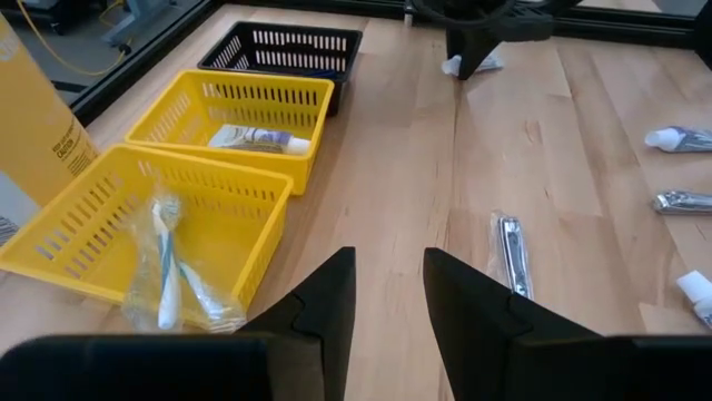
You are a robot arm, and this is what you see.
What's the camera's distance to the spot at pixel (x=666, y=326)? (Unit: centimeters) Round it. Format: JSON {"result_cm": 25}
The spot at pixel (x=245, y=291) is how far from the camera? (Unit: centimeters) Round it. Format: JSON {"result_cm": 22}
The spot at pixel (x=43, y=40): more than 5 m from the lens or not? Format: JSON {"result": false}
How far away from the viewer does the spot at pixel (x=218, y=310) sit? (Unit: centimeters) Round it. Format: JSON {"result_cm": 18}
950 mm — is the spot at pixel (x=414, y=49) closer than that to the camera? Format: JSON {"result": true}
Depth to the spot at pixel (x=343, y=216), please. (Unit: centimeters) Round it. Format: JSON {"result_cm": 31}
